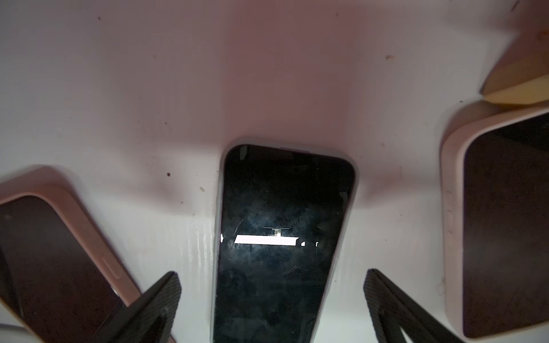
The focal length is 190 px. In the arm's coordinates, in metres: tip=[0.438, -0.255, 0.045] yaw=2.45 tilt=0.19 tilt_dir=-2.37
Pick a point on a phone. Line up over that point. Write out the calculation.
Phone: pixel (286, 192)
Spot straight below the gripper: (271, 241)
Error right in the image ≈ 0.009 m
Error up in the image ≈ 0.031 m
Image right, in the arm's axes = (cos(yaw), sin(yaw)) = (cos(2.45), sin(2.45)) = (-0.770, 0.638)
Image up, in the arm's axes = (-sin(yaw), cos(yaw)) = (-0.638, -0.770)
Move = error right · image right + error up · image up = 0.009 · (-0.770, 0.638) + 0.031 · (-0.638, -0.770) = (-0.027, -0.018) m
Goal = tip + move = (0.438, -0.255) + (-0.027, -0.018) = (0.411, -0.273) m
Distance to move = √((-0.027)² + (-0.018)²) = 0.032 m
Lined up before moving (within 0.02 m)? 0.032 ≥ 0.02, so no
